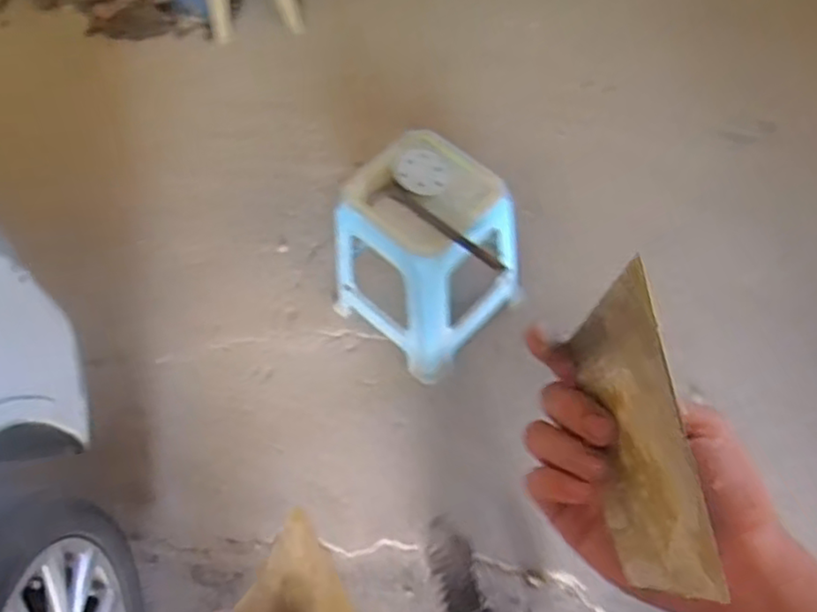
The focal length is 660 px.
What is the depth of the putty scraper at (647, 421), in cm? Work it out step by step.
Opposite edges: (630, 260), (717, 603)
Physical span ≈ 16.5 cm
Span in pixels = √((717 - 630)² + (603 - 260)²) = 354 px
Distance from the camera = focal length × physical span / span in pixels = 660 × 16.5 / 354 = 30.8 cm
